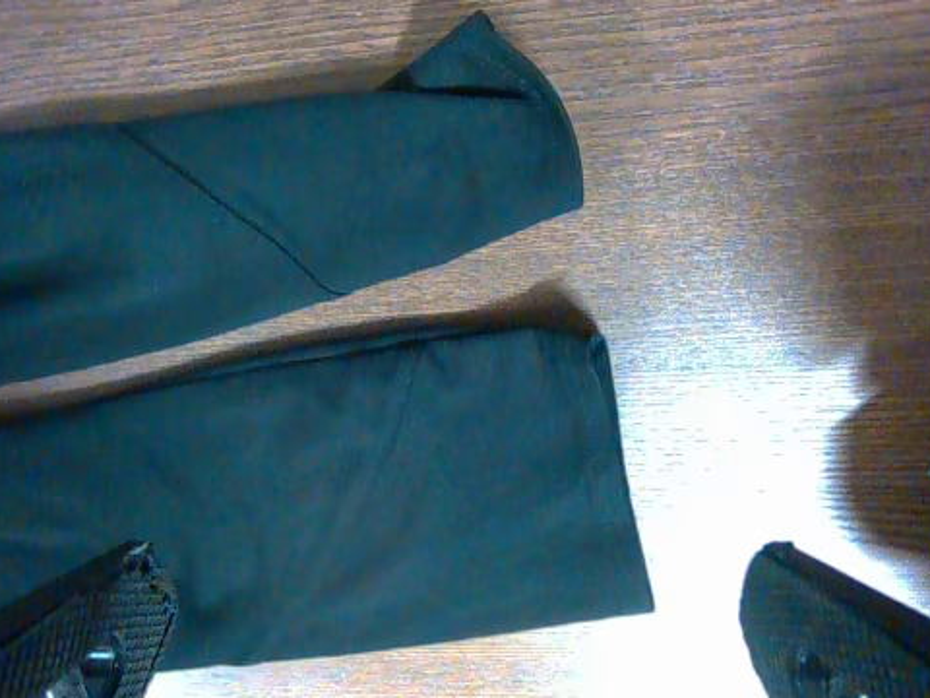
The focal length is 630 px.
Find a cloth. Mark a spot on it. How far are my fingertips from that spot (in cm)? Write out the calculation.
Where the fingertips would meet: at (452, 578), depth ~ 9.5 cm
Cloth: at (57, 251), depth ~ 23.4 cm
Ahead = object depth - fingertip depth = 23.4 - 9.5 = 13.9 cm
Right of the fingertips ~ -14.8 cm
Down from the fingertips ~ -7.1 cm
Straight-line distance = sqrt(ahead**2 + right**2 + down**2) = sqrt(13.9**2 + (-14.8)**2 + (-7.1)**2) = 21.5 cm
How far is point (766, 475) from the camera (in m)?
0.238
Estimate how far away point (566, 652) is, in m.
0.269
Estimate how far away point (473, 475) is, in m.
0.247
